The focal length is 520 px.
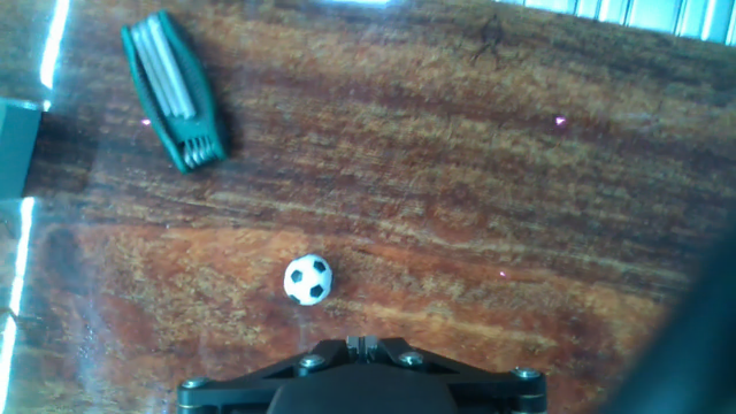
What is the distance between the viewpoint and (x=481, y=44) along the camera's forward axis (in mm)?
387

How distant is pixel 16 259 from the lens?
0.39 meters

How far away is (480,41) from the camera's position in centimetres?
38.7

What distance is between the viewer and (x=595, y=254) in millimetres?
399

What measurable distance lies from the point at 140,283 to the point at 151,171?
8.5cm

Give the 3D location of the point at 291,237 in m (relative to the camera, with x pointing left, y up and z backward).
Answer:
(0.061, -0.027, -0.395)

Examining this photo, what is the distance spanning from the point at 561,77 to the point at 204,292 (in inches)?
12.39

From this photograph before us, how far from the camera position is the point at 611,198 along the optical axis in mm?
396

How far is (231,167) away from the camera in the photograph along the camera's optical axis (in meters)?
0.39

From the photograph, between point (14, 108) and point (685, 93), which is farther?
point (685, 93)

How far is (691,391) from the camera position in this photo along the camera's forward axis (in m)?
0.41

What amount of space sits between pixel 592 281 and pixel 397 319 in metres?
0.15

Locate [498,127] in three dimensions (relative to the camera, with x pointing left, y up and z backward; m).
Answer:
(-0.096, 0.056, -0.391)

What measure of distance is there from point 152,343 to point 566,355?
1.046 ft

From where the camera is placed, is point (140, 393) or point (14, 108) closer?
point (14, 108)

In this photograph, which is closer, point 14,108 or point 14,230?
point 14,108

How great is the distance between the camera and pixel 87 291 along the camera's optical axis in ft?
1.30

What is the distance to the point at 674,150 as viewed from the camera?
1.295 ft

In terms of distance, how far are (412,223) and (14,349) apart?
0.32m

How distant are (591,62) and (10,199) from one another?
444 mm

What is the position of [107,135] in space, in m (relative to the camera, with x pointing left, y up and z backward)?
(0.196, 0.050, -0.388)
